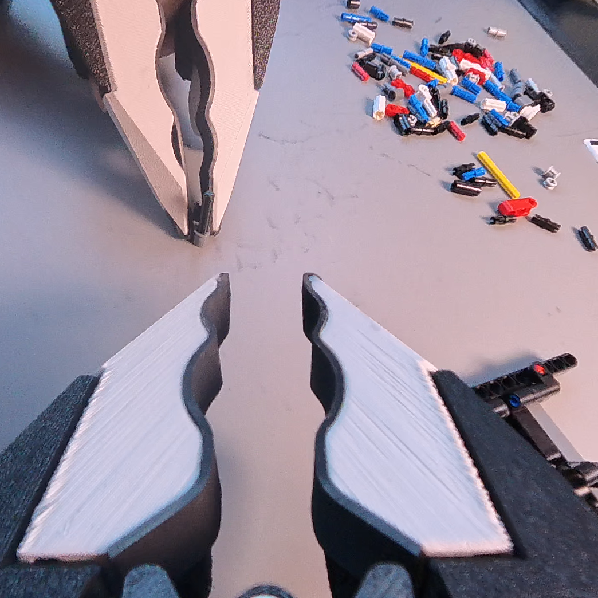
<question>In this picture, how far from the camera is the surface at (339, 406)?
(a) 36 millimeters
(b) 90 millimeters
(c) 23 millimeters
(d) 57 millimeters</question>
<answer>b</answer>
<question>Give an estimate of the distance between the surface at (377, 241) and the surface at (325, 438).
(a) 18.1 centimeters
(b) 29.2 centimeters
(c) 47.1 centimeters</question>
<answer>a</answer>
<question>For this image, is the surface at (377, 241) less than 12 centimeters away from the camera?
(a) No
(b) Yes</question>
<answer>a</answer>
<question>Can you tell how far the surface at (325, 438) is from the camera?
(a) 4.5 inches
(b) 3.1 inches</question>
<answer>b</answer>
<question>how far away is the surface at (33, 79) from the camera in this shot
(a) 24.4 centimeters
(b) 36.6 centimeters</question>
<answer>a</answer>
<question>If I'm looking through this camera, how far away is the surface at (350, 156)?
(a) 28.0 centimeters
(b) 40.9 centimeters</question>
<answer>a</answer>
